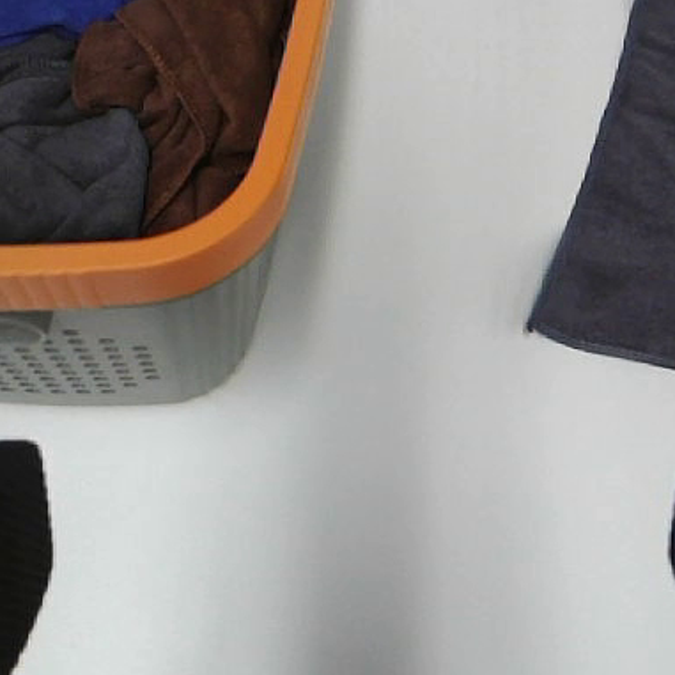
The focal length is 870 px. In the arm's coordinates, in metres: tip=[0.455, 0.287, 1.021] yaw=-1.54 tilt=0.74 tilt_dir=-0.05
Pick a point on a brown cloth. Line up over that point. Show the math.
Brown cloth: at (190, 52)
Spot straight below the gripper: (297, 581)
Error right in the image ≈ -0.059 m
Error up in the image ≈ 0.225 m
Image right, in the arm's axes = (cos(yaw), sin(yaw)) = (cos(-1.54), sin(-1.54)) = (0.031, -1.000)
Image up, in the arm's axes = (-sin(yaw), cos(yaw)) = (1.000, 0.031)
Move = error right × image right + error up × image up = -0.059 × (0.031, -1.000) + 0.225 × (1.000, 0.031) = (0.223, 0.066) m
New position = tip + move = (0.455, 0.287) + (0.223, 0.066) = (0.678, 0.353) m
Length of the move = √(0.223² + 0.066²) = 0.233 m
Lined up to begin with (within 0.02 m)? 0.233 ≥ 0.02, so no
